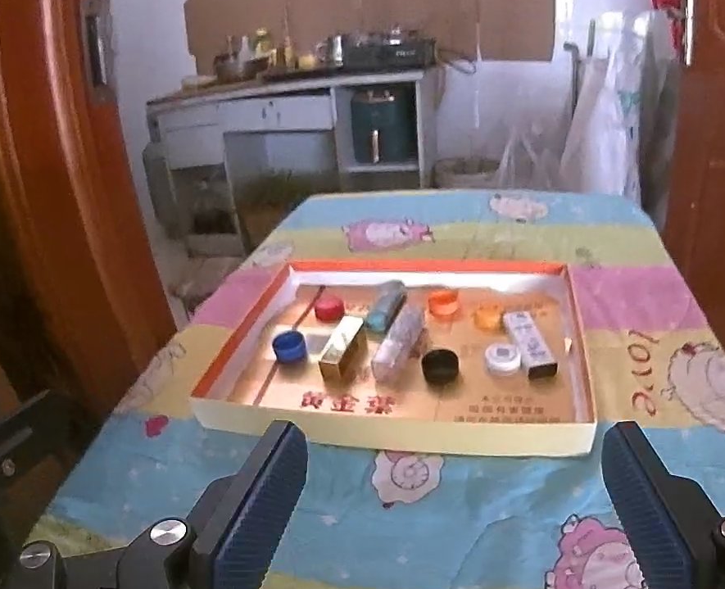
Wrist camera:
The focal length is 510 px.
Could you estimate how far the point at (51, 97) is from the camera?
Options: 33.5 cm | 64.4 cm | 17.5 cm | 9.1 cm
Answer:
33.5 cm
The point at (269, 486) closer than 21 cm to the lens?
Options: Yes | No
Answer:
Yes
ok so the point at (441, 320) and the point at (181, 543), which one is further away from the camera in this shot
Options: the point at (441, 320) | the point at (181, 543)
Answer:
the point at (441, 320)
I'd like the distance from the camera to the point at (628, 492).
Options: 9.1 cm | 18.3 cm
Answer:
9.1 cm
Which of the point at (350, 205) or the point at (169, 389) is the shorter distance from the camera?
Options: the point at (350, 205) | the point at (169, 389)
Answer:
the point at (169, 389)
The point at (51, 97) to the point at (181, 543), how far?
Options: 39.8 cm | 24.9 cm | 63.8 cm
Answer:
39.8 cm
